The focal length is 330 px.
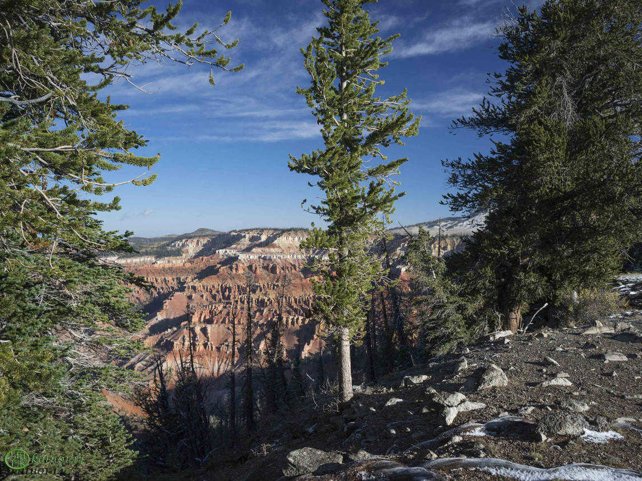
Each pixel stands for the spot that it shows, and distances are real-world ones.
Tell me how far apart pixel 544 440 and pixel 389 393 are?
4942 mm

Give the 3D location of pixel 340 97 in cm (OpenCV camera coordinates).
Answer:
(60, -417, 955)

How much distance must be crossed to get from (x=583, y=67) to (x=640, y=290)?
32.2ft

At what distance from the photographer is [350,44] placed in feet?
31.1

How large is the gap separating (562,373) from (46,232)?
963 cm

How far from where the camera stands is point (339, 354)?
9744 mm

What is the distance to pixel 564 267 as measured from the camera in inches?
438

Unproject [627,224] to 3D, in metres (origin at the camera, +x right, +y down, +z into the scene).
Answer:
(9.60, -0.50, 9.94)

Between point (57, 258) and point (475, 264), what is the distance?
13.2 meters

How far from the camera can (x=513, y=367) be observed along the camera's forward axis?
261 inches

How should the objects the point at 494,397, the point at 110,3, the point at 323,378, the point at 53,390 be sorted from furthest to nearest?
the point at 323,378 → the point at 53,390 → the point at 110,3 → the point at 494,397

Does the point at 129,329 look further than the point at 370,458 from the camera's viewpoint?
Yes

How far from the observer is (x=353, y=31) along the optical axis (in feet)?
31.3

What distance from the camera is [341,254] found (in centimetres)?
973

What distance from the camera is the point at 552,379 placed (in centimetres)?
561

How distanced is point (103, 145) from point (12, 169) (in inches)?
51.4

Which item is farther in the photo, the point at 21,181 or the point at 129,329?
the point at 129,329

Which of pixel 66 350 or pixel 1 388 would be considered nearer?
pixel 1 388

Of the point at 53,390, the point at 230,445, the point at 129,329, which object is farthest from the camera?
the point at 230,445

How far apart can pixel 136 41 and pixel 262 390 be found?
64269mm

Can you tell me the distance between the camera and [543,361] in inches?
265

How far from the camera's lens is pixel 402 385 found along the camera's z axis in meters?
8.72

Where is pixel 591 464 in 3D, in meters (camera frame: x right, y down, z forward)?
(2.56, 2.12, 3.01)
